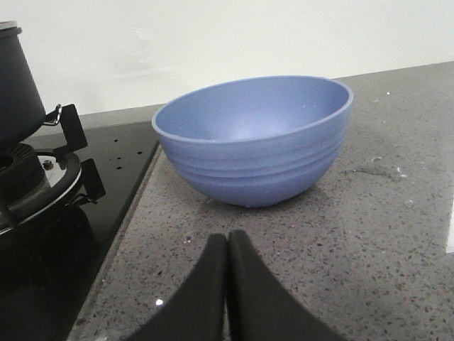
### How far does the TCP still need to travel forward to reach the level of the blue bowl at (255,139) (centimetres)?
9.6 centimetres ahead.

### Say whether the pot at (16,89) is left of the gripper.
yes

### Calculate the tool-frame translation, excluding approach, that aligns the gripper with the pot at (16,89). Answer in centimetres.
Shift 16.8 centimetres left and 2.8 centimetres up.

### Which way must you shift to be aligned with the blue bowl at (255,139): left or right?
For the blue bowl at (255,139), it's right.

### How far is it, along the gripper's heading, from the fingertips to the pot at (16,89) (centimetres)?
18.7 centimetres ahead.

